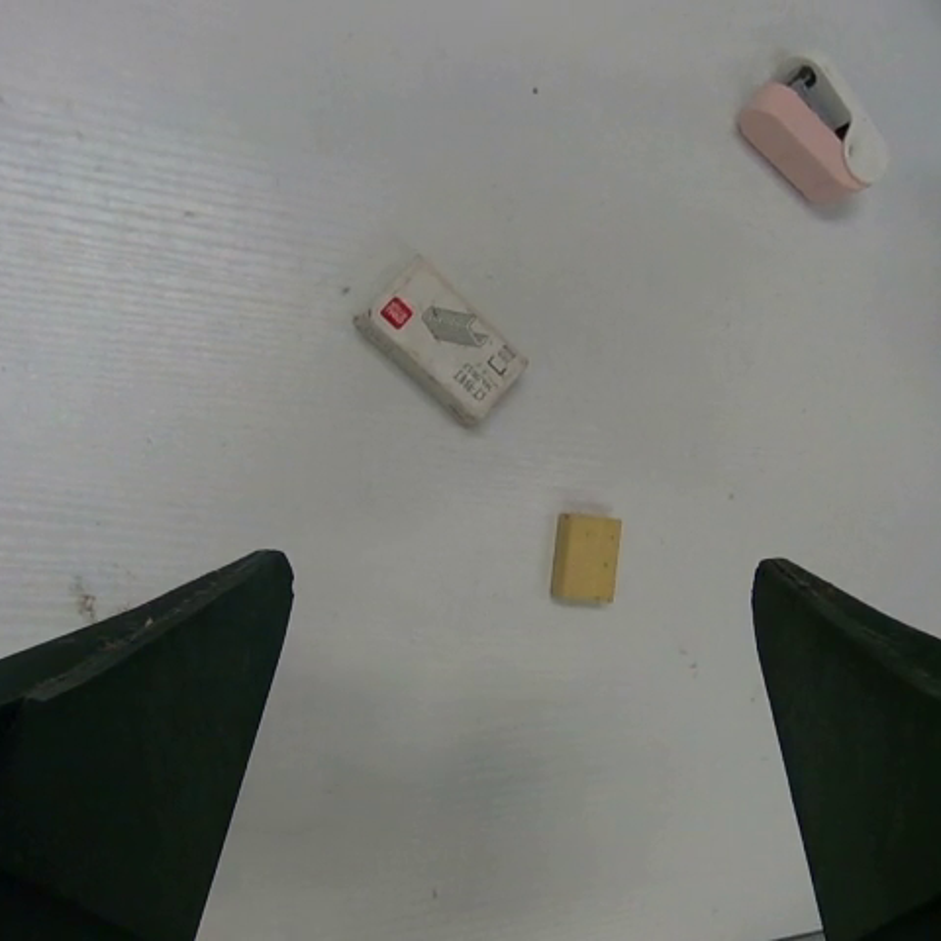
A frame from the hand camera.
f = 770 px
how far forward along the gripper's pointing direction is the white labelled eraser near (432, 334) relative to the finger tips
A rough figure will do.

approximately 0.12 m

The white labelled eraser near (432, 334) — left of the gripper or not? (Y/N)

Y

